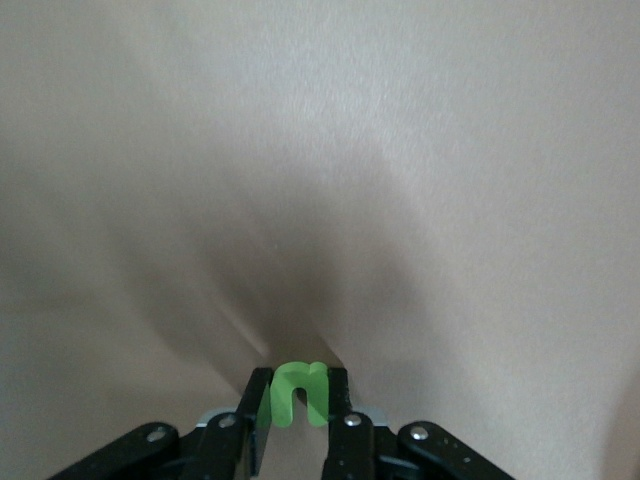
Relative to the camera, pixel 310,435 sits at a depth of 16.2 cm.
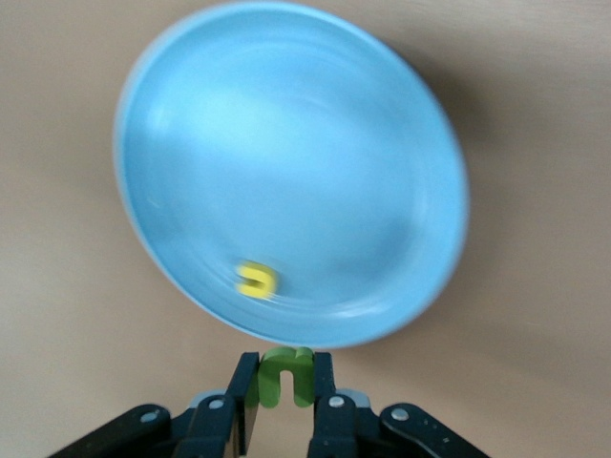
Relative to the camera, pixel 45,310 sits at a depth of 36.1 cm.
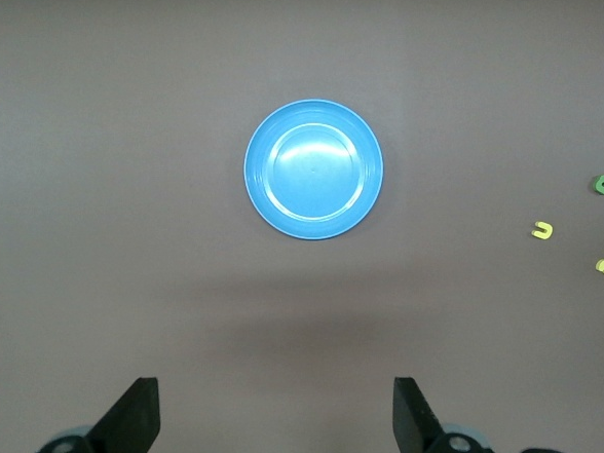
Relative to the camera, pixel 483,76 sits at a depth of 57.0 cm.
